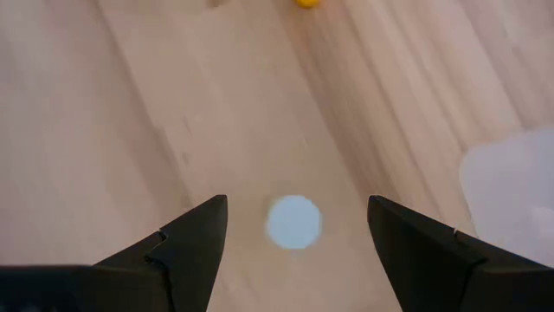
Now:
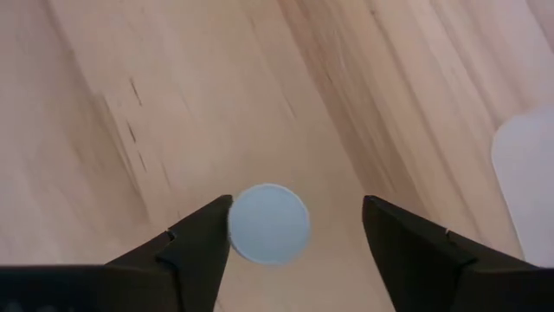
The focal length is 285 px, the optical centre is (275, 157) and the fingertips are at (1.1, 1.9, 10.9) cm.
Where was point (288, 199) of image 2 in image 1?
[307, 206]
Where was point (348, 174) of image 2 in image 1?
[349, 187]
